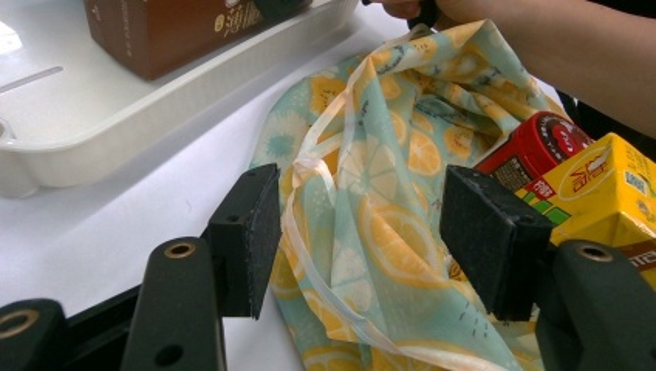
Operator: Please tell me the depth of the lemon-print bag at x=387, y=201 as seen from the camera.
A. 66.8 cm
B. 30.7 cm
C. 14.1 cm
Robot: C.
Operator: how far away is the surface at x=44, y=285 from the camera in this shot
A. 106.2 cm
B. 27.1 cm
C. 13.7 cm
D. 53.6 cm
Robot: C.
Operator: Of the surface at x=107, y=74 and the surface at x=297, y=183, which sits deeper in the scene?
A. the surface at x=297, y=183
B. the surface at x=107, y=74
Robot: B.
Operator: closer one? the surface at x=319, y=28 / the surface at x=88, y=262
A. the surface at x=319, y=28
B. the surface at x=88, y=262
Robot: B.
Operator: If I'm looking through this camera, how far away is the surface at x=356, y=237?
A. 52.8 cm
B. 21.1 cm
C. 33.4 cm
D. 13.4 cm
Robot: D.
